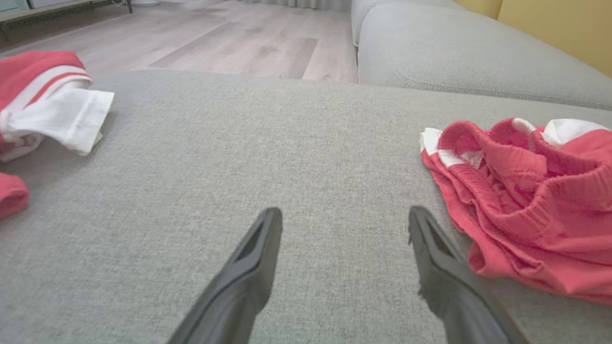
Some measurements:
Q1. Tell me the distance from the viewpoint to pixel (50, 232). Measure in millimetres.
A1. 190 millimetres

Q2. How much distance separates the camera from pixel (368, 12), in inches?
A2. 56.8 inches

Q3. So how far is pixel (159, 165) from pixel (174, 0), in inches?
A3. 143.8 inches

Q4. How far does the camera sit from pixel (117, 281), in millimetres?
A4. 164 millimetres

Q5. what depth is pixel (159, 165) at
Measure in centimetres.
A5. 23.9 centimetres

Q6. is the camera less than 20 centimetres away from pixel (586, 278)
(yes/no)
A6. yes

